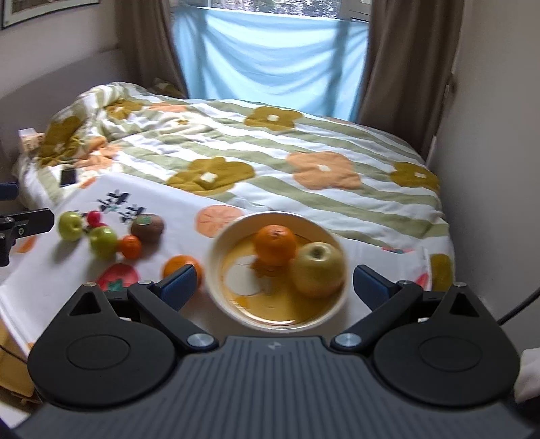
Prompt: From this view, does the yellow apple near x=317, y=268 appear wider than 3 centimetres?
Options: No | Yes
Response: Yes

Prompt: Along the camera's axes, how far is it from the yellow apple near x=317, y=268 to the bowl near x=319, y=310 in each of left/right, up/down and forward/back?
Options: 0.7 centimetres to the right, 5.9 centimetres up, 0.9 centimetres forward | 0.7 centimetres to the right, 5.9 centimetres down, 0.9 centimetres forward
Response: 0.7 centimetres to the right, 5.9 centimetres down, 0.9 centimetres forward

